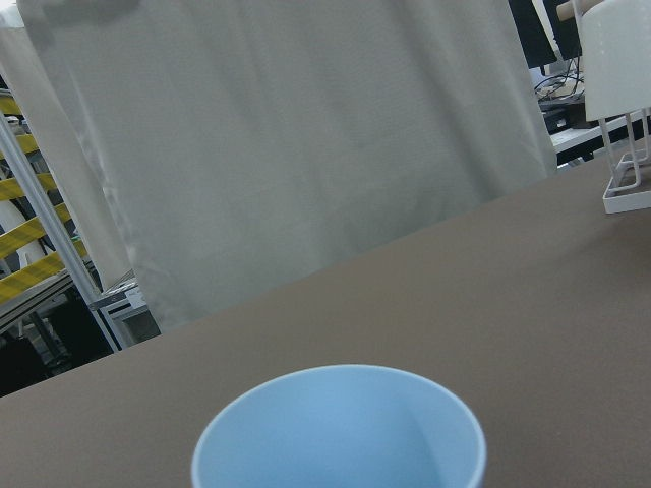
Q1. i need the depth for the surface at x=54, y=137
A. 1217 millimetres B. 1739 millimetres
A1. A. 1217 millimetres

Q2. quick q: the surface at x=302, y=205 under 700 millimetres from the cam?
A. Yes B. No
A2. B. No

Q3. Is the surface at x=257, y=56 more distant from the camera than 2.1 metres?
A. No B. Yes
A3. A. No

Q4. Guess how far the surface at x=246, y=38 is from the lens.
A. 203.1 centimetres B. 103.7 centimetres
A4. B. 103.7 centimetres

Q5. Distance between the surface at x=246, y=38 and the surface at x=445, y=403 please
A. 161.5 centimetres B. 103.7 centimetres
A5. B. 103.7 centimetres

